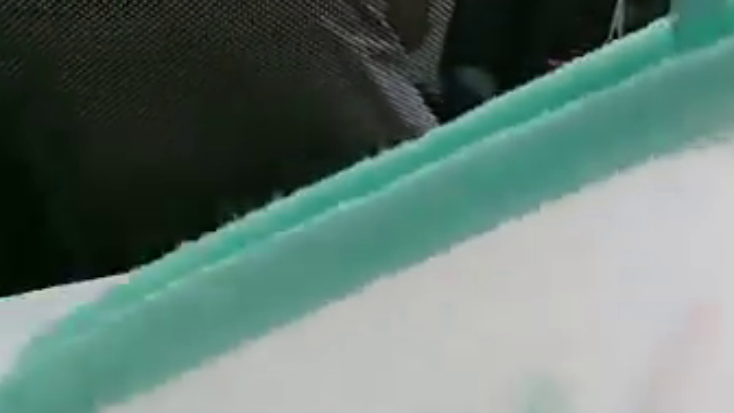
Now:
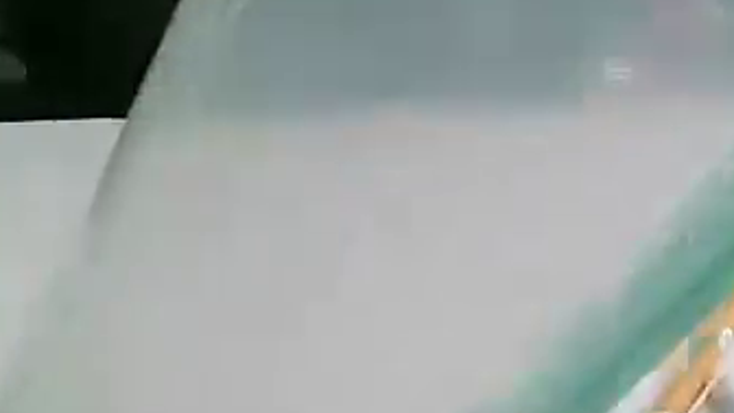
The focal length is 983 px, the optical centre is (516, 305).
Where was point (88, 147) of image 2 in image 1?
[54, 307]
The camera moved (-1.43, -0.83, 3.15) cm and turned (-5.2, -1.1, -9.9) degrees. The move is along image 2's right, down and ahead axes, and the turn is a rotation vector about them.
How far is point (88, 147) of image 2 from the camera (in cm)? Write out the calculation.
In image 1: (54, 307)
Lens distortion: small
Without the rotation = (54, 307) rotated by (5.2, 1.1, 9.9) degrees = (88, 140)
Shift in y = 140 - 147 = -7 px, too small to triangulate
Depth by eye ≈ 45.9 cm
